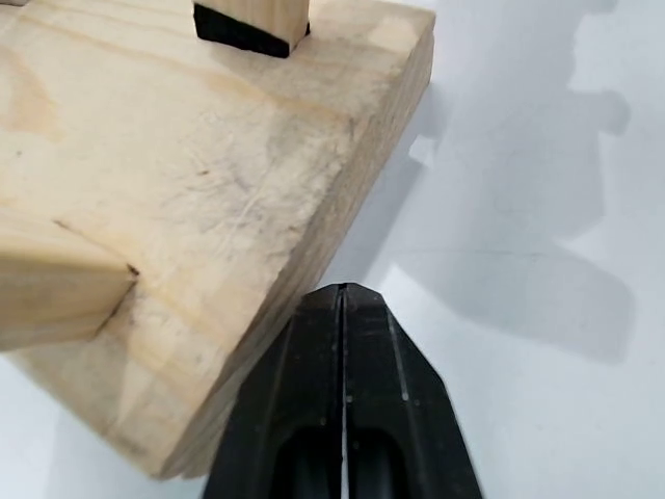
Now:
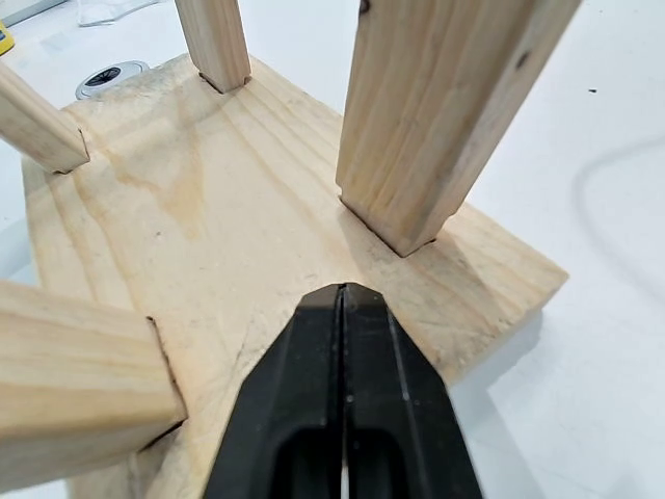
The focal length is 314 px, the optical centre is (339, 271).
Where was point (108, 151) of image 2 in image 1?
out of view
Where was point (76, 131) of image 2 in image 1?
out of view
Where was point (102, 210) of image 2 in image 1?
out of view
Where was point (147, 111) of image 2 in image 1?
out of view
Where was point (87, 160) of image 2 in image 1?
out of view
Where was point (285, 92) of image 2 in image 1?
out of view
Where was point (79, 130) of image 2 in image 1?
out of view
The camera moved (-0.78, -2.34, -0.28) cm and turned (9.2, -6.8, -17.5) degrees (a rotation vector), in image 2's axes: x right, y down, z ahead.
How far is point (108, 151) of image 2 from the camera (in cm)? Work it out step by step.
In image 1: out of view, so can't triangulate
Depth: about 16.5 cm
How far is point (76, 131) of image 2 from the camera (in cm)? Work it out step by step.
In image 1: out of view, so can't triangulate
Depth: about 16.8 cm
